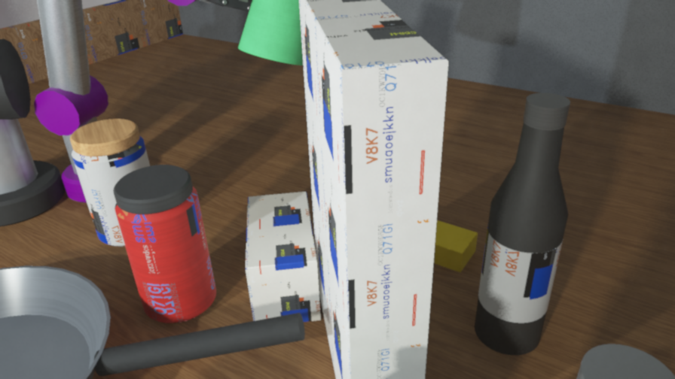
Question: Please tell me the depth of the jar @ (166, 242) as seen from the camera.
Answer: The depth is 0.476 m.

Question: Please tell me the depth of the bottle @ (524, 234) as seen from the camera.
Answer: The depth is 0.416 m.

Question: Please tell me the depth of the box @ (281, 257) as seen from the camera.
Answer: The depth is 0.494 m.

Question: Please tell me the depth of the surface at (410, 268) as seen from the camera.
Answer: The depth is 0.307 m.

Question: Please tell me the depth of the surface at (215, 250) as seen from the camera.
Answer: The depth is 0.630 m.

Question: Please tell me the depth of the surface at (68, 98) as seen from the camera.
Answer: The depth is 0.658 m.

